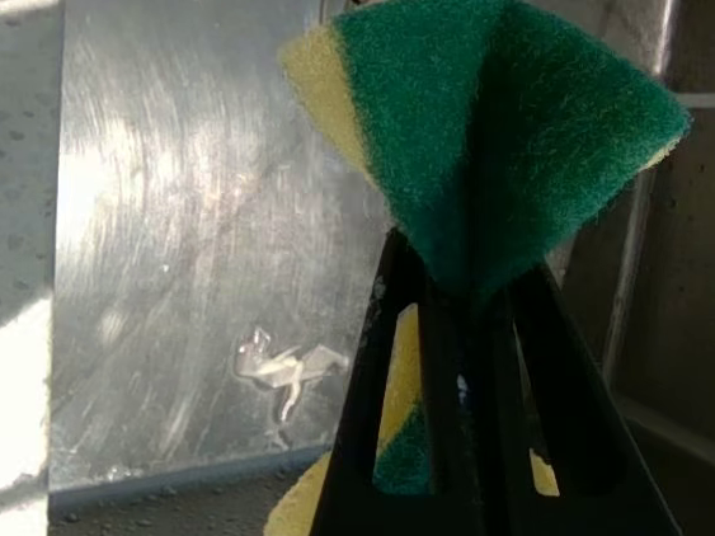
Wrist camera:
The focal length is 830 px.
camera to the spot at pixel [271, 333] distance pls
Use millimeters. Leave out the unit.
479
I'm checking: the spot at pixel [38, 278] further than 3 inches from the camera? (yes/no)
Yes.
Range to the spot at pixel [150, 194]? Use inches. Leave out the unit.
16.7
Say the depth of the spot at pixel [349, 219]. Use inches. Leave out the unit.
19.6
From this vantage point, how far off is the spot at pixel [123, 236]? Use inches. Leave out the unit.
16.6
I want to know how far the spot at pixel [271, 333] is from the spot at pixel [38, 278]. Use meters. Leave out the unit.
0.298
